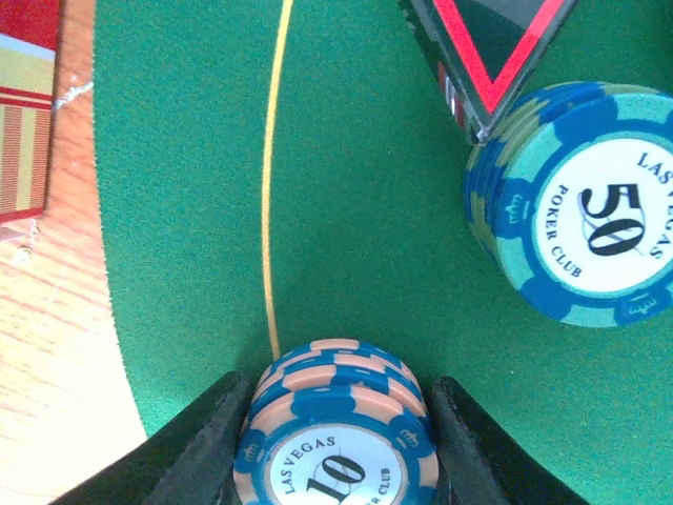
Can you tell me whether the point at [124, 380] or the point at [344, 39] is closer to the camera? Answer in a sentence. For the point at [124, 380] versus the point at [344, 39], closer to the camera is the point at [344, 39].
what is distance of the point at [231, 408] to the camera
Answer in a sentence. The distance between the camera and the point at [231, 408] comes out to 0.078 metres.
Report the point-to-point distance between the point at [218, 220] and the point at [293, 268]. Answer in a sentence. A straight line from the point at [218, 220] to the point at [293, 268] would be 0.019 metres long.
Quick one: depth of the point at [14, 156]? Answer in a sentence. The distance from the camera to the point at [14, 156] is 0.077 metres.
At what distance from the camera does the point at [85, 98] appear? Answer in a sentence. Relative to the camera, the point at [85, 98] sits at a depth of 0.083 metres.
I want to know how far the point at [231, 408] is from the point at [85, 98]. Answer in a sentence. The point at [231, 408] and the point at [85, 98] are 0.069 metres apart.
